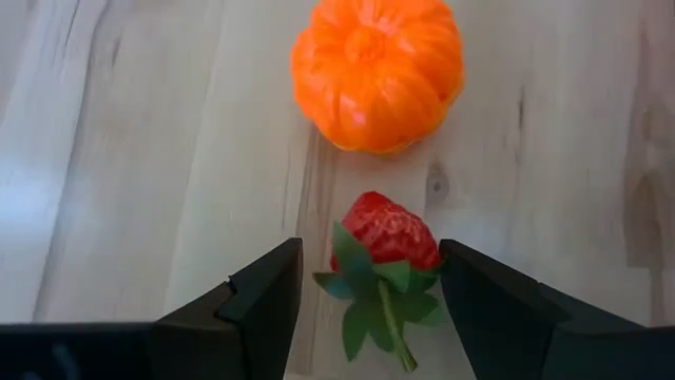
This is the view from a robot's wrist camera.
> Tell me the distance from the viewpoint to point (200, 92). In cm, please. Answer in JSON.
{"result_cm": 14}
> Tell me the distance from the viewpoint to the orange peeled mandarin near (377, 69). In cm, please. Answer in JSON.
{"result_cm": 9}
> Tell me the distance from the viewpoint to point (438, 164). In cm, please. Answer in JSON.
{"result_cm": 12}
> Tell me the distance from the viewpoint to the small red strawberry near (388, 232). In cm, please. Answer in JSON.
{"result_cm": 10}
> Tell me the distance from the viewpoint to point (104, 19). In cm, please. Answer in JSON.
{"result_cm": 15}
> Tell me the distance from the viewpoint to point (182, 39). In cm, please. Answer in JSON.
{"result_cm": 14}
